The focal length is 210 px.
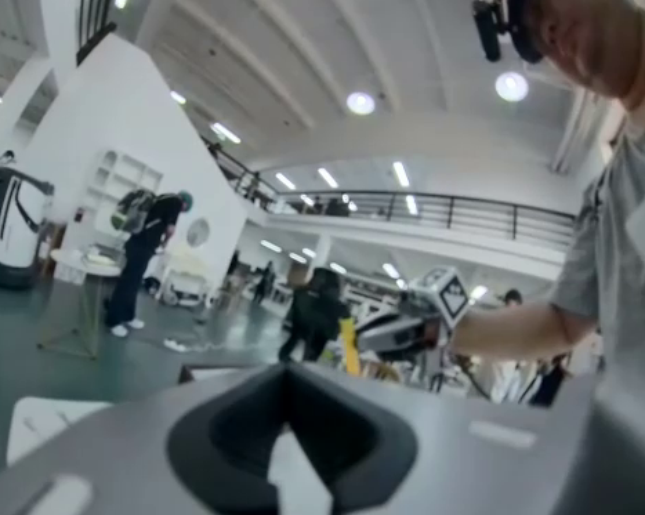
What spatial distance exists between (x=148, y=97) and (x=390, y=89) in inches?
201.80

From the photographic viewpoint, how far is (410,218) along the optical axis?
4.767 m

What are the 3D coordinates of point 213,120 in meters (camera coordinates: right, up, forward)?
(-3.835, 5.165, 6.185)

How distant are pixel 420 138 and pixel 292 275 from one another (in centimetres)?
618.3

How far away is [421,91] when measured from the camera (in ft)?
13.884

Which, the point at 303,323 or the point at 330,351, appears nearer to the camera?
the point at 330,351

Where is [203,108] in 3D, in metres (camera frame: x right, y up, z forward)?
(-3.953, 5.371, 5.621)

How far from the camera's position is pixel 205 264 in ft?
10.501

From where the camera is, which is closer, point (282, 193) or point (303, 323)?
point (303, 323)

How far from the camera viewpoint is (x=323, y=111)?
19.035 feet

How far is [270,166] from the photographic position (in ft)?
23.244

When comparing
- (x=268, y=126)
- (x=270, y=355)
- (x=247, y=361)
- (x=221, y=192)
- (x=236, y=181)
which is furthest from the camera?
(x=268, y=126)

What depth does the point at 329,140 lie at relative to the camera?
597.2cm

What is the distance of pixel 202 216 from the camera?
323.3 cm

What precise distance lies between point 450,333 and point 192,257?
3.563 metres

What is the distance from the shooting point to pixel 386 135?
509.3 cm

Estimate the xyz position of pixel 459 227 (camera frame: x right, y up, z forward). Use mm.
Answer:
(2696, 587, 3841)

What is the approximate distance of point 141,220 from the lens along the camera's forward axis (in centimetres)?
127.4

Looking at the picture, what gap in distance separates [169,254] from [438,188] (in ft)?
17.604

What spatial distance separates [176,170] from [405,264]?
599.1 cm

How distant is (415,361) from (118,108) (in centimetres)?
396.4

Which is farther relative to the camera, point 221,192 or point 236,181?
point 236,181

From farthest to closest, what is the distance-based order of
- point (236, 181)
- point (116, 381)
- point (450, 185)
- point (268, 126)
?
point (268, 126) → point (236, 181) → point (450, 185) → point (116, 381)
